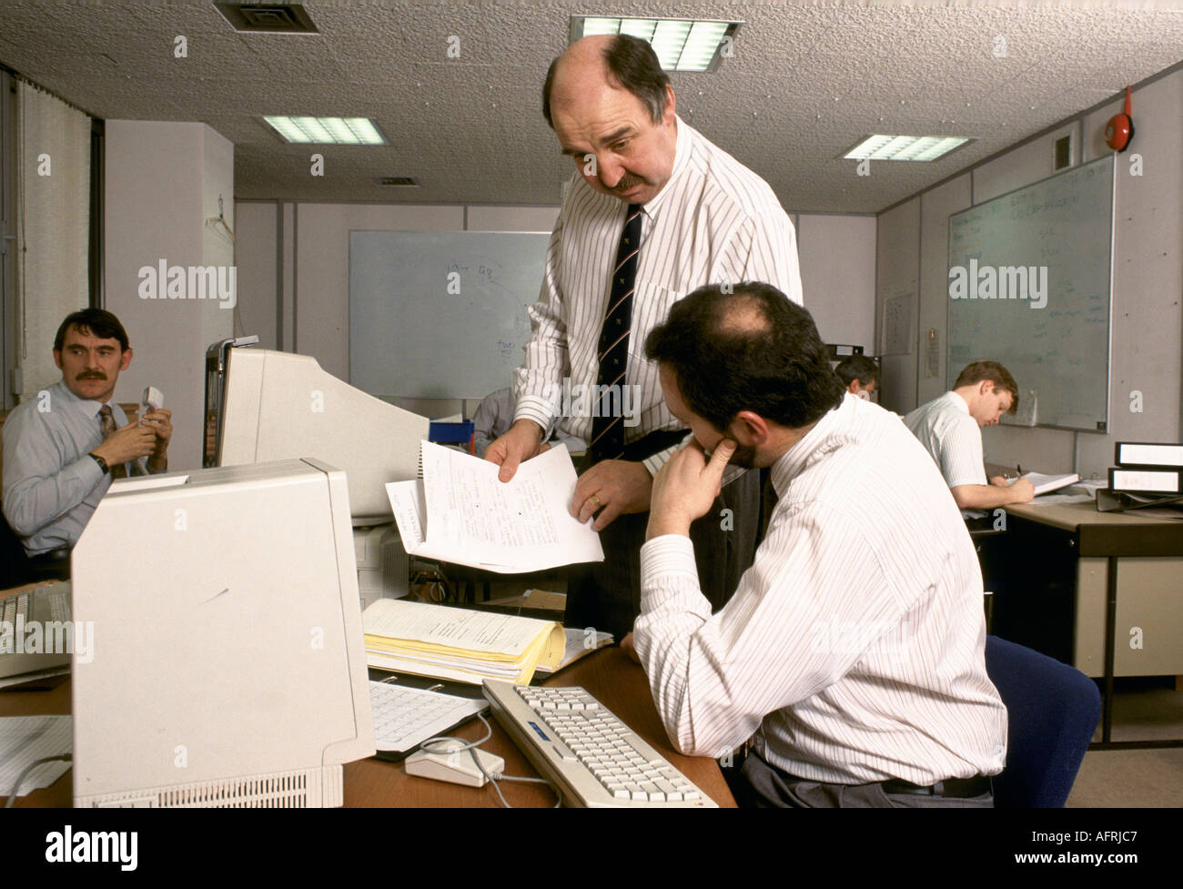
| distance camera to the second crt monitor near [318, 425] (m) | 1.94 |
| the paper on desk near [492, 512] vs the surface at [400, 442] nearer | paper on desk near [492, 512] |
| front-most of the beige crt monitor near [219, 642], the dark trousers near [832, 796] | beige crt monitor |
